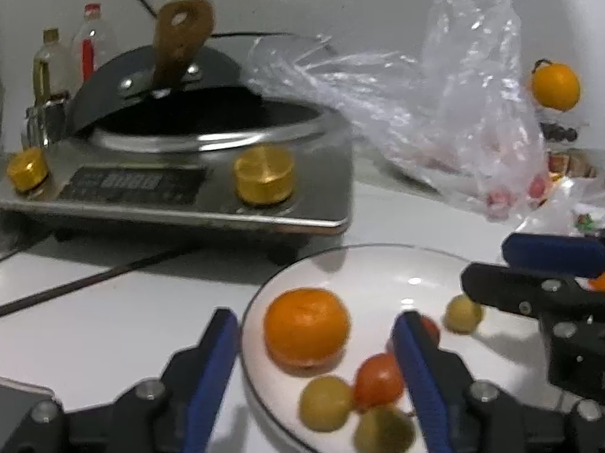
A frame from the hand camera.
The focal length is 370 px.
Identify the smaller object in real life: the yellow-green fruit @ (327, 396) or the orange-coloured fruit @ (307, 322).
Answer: yellow-green fruit
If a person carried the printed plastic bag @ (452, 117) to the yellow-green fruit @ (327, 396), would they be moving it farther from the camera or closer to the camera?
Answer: closer
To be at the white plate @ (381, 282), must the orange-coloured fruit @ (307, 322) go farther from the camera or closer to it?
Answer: farther
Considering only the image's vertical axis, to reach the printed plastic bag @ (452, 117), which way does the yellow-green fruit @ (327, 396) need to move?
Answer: up
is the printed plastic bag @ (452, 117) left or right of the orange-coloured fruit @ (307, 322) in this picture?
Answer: right
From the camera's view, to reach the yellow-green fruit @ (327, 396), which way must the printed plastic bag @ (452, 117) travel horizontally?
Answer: left
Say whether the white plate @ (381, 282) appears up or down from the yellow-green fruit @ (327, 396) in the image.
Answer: up
